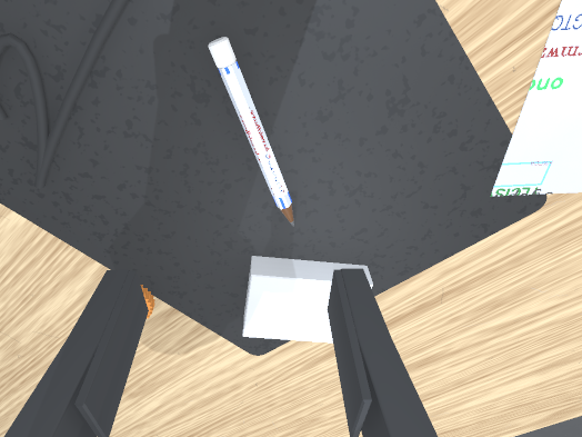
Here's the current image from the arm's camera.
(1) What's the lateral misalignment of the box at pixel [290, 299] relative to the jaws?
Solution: Right by 2.9 centimetres
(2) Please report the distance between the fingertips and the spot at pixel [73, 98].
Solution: Around 14.0 centimetres
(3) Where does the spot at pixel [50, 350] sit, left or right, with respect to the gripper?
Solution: Left
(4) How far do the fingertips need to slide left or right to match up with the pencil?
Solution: Right by 0.4 centimetres
